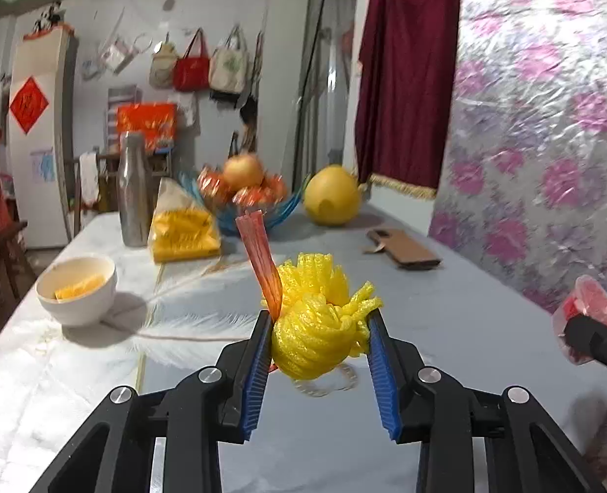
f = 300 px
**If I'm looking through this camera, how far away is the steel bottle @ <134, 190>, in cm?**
48.5 centimeters

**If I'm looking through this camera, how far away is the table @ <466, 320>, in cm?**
35.8 centimeters

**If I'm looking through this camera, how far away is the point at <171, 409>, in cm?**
6.4 centimeters

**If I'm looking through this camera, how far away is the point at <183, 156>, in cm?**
230.2 centimeters

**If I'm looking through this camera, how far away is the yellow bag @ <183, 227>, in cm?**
48.8 centimeters

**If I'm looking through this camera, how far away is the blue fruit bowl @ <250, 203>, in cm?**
55.4 centimeters

